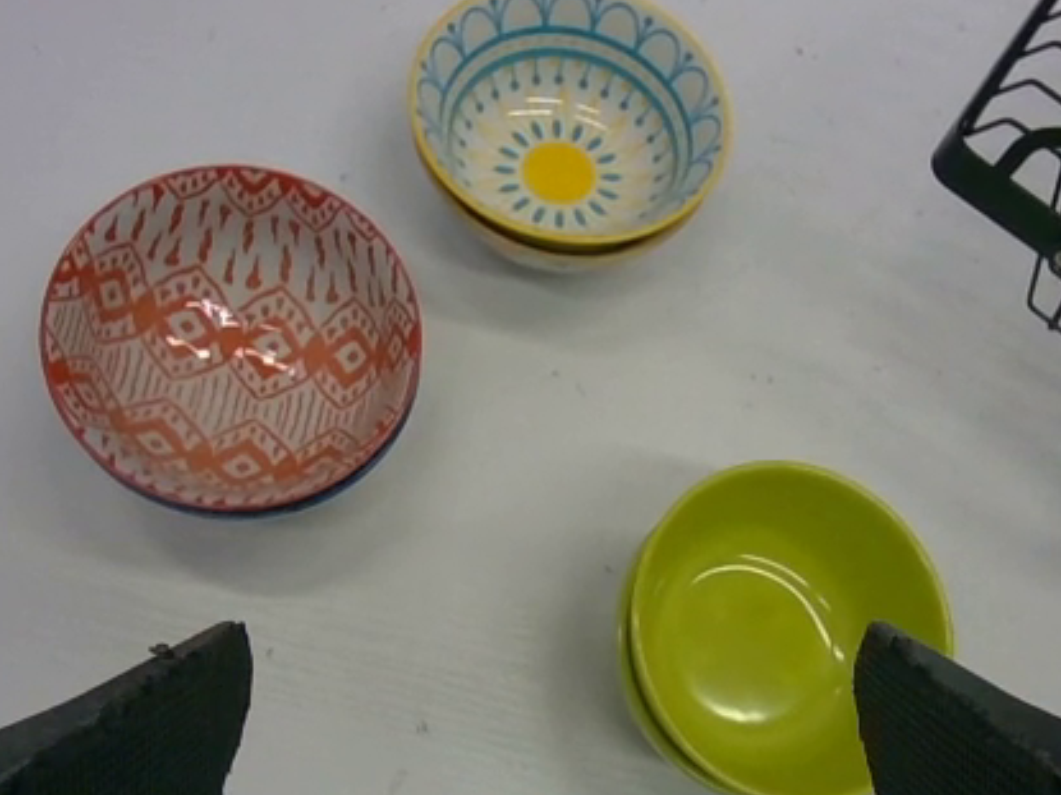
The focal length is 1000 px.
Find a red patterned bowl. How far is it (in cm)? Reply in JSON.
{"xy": [231, 318], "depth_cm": 36.9}
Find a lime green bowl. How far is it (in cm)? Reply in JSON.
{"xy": [765, 573], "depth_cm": 37.9}
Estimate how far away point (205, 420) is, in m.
0.36
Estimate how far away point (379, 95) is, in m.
0.45
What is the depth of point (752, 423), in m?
0.43
